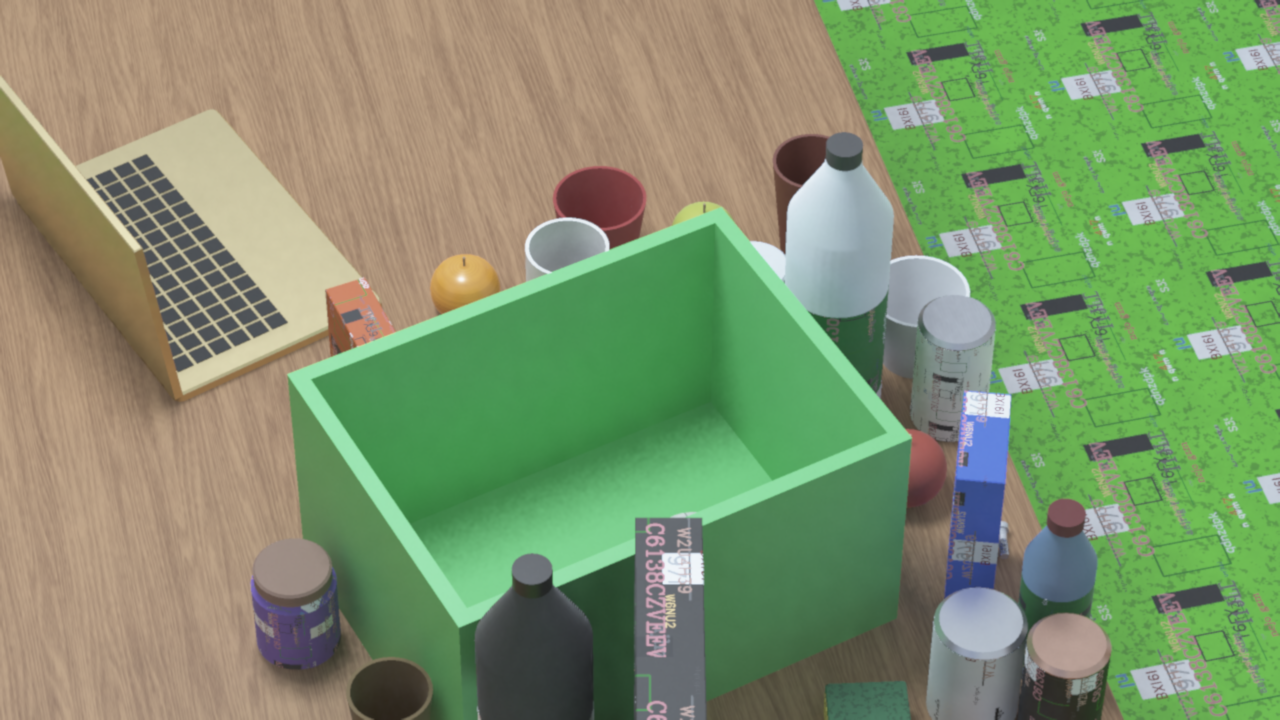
- Compute the depth of the jar at pixel (295, 604) in camera coordinates. A rough figure will do.
- About 3.0 m.
- For my depth test, please say which of the can at pixel (950, 362) and the spot at pixel (1098, 603) is the farther object.
- The spot at pixel (1098, 603).
- How far off is the spot at pixel (241, 245) from whoever took this picture? A rough figure will do.
- About 3.4 m.
- Give me the depth of the bottle at pixel (843, 255). A rough figure will do.
- About 3.0 m.
- Need depth of the spot at pixel (982, 590) from the camera. A rough figure will do.
- About 2.9 m.
- Quick one: depth of the spot at pixel (314, 197)? A rough figure will do.
- About 3.4 m.
- Where along the depth axis is the spot at pixel (1037, 696), counting from the camera? A rough figure will do.
- About 2.9 m.
- Work out how far the spot at pixel (124, 283) is from the camera's viewpoint. A rough figure will do.
- About 3.2 m.
